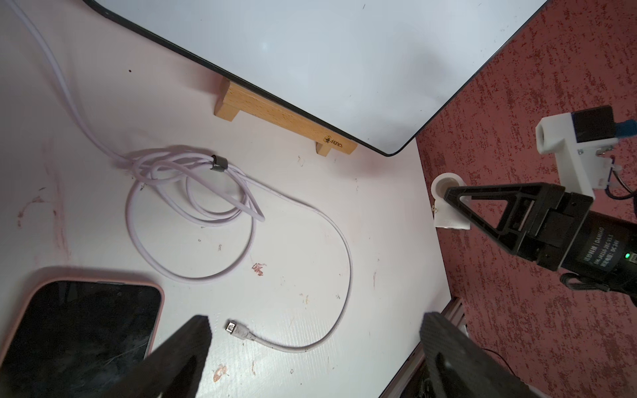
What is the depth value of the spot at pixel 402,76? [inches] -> approximately 11.3 in
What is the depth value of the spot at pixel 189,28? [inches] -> approximately 7.0 in
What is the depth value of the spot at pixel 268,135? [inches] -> approximately 11.9 in
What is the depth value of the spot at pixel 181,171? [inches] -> approximately 8.4 in
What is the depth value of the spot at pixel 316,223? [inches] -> approximately 13.1 in
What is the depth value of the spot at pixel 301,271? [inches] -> approximately 11.7 in
